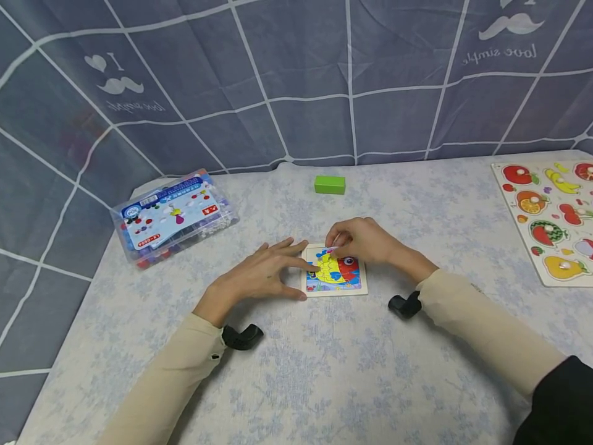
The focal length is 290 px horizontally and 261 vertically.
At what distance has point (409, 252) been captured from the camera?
396 mm

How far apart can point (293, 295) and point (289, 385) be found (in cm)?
13.5

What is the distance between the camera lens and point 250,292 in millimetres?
422

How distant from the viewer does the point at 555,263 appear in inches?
17.45

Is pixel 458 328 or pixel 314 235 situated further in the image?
pixel 314 235

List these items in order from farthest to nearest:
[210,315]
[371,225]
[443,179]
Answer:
[443,179]
[371,225]
[210,315]

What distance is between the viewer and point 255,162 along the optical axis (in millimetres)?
685

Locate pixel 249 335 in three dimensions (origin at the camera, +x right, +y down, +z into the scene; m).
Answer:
(-0.067, 0.179, 0.422)

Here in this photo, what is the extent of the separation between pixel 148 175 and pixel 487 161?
2.506 feet

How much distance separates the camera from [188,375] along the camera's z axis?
0.37m

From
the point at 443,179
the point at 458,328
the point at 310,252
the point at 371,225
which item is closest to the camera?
the point at 458,328

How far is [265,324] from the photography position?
46.4 centimetres

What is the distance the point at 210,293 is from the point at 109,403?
0.23 metres

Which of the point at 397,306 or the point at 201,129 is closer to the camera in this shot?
the point at 397,306

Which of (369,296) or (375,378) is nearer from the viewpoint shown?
(375,378)

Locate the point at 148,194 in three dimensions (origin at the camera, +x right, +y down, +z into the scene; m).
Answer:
(-0.306, -0.064, 0.628)

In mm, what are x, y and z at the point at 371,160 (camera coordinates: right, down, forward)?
(168, -154, 644)

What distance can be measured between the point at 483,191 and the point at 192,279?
584 millimetres

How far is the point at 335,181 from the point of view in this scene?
0.59m

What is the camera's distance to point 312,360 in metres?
0.42

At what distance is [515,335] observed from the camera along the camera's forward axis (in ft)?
0.99

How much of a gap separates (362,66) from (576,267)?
1.605ft

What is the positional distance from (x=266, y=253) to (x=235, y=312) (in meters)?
0.12
